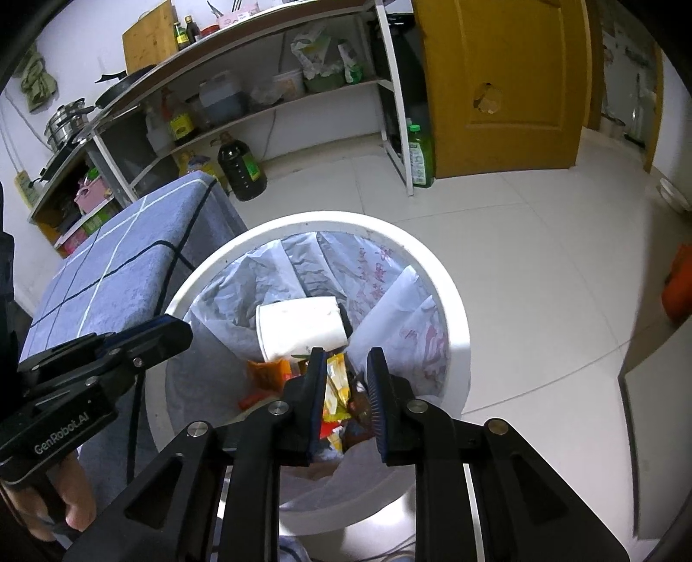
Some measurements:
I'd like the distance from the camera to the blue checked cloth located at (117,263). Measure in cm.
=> Depth: 25.4cm.
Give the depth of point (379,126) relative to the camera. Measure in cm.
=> About 107.0cm.
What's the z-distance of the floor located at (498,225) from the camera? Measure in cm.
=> 71.4cm.
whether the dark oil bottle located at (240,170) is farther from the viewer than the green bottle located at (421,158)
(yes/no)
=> yes
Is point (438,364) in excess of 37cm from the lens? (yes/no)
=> no
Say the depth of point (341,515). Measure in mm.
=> Somewhere near 92mm.
